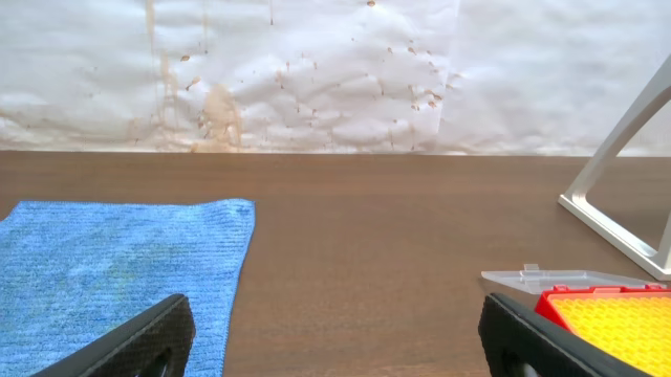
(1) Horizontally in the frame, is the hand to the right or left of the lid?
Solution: left
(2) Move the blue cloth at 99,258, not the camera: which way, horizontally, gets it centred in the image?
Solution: right
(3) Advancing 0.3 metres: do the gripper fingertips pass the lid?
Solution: yes
